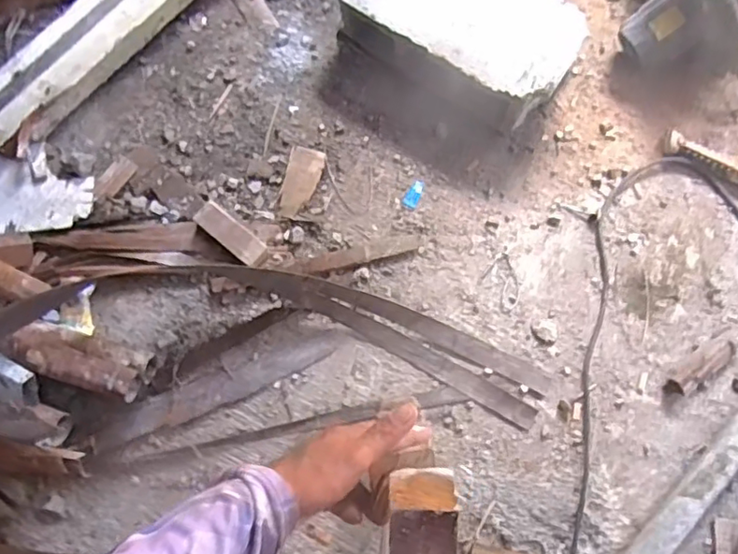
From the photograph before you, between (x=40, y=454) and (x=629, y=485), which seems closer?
(x=40, y=454)

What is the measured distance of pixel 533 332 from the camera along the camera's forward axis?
3.160 ft

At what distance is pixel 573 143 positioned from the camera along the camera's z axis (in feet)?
3.391

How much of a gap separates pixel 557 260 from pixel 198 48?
0.730 metres

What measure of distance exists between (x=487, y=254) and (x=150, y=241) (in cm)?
55.6

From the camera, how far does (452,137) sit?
3.353 ft

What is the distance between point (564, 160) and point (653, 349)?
0.346 metres

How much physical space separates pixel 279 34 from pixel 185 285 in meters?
0.486

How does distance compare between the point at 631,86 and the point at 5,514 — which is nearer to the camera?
the point at 5,514

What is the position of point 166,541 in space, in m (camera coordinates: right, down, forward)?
(-0.113, 0.147, 0.333)

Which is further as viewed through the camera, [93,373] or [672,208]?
[672,208]

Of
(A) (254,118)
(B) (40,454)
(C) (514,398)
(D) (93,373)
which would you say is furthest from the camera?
(A) (254,118)

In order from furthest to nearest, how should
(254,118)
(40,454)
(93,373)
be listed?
(254,118)
(93,373)
(40,454)

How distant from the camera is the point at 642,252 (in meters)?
0.990

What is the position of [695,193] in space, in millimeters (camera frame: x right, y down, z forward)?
(551, -141, 1010)

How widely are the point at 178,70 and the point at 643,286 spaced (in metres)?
0.880

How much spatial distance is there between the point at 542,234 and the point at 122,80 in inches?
30.56

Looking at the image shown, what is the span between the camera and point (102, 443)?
0.902 m

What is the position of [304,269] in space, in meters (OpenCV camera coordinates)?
(-0.105, -0.011, 0.973)

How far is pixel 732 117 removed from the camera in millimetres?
1036

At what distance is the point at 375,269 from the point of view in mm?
982

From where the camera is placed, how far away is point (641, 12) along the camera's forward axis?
100.8 cm

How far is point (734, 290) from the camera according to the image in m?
0.974
